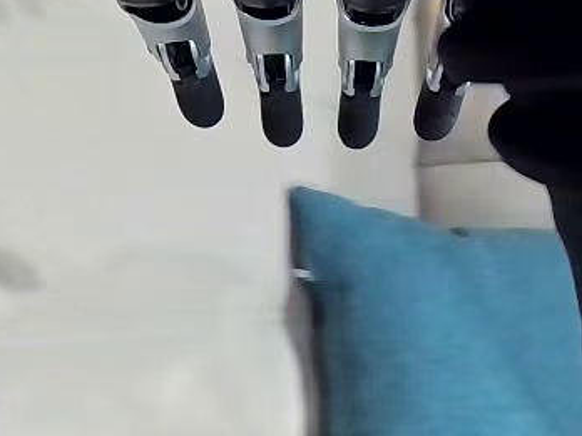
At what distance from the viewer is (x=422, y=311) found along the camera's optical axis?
389 millimetres

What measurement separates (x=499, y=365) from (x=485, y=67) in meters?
0.385

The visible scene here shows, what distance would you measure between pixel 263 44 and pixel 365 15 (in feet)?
0.110

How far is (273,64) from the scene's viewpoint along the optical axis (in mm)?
164

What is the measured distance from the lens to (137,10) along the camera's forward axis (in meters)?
0.127

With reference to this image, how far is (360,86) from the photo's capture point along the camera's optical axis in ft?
0.570

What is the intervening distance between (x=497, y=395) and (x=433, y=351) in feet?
0.206

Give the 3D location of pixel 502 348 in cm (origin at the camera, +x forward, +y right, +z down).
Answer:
(39.4, 17.3, 10.8)

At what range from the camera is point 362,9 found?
5.26 inches

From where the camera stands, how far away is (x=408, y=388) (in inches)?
14.63

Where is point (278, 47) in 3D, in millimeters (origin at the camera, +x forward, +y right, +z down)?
(156, -3, -52)

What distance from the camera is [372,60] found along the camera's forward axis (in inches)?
6.34

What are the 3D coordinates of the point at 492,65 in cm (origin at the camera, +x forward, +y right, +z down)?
(5.7, 2.4, -1.8)

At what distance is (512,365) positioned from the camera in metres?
0.391

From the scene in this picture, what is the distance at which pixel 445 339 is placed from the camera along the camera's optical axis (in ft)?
1.261

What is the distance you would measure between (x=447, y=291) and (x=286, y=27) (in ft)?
0.994
